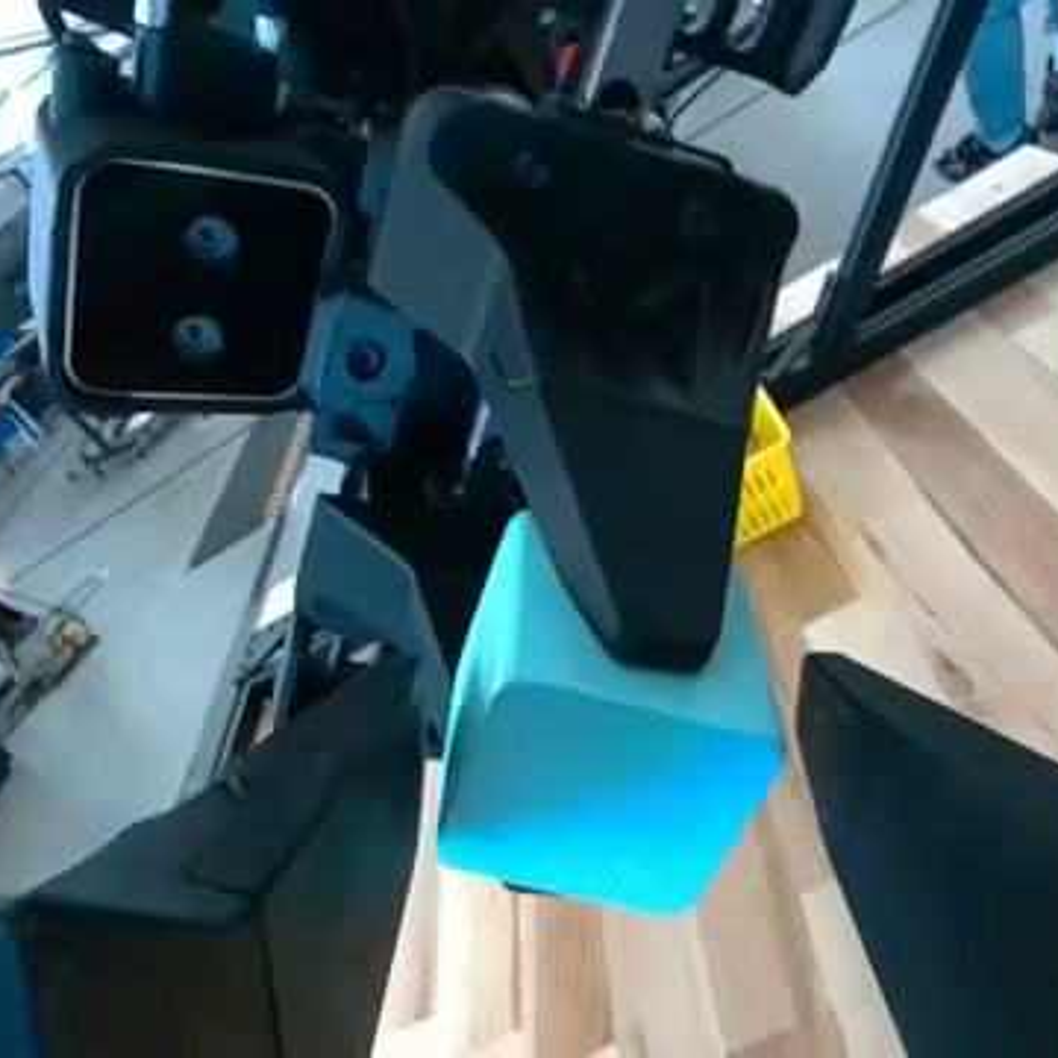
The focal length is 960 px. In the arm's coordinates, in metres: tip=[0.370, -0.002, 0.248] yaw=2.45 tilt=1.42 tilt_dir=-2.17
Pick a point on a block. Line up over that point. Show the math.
Block: at (606, 736)
Where the gripper would land: (626, 703)
Error right in the picture ≈ 0.002 m
Error up in the picture ≈ -0.015 m
Picture right, in the arm's axes = (cos(yaw), sin(yaw)) = (cos(2.45), sin(2.45)) = (-0.770, 0.638)
Picture up, in the arm's axes = (-sin(yaw), cos(yaw)) = (-0.638, -0.770)
Move = error right · picture right + error up · picture up = 0.002 · (-0.770, 0.638) + (-0.015) · (-0.638, -0.770) = (0.008, 0.013) m
Goal = tip + move = (0.370, -0.002) + (0.008, 0.013) = (0.378, 0.011) m
Length of the move = √(0.008² + 0.013²) = 0.015 m
Lined up to begin with (within 0.02 m)? 0.015 < 0.02, so yes
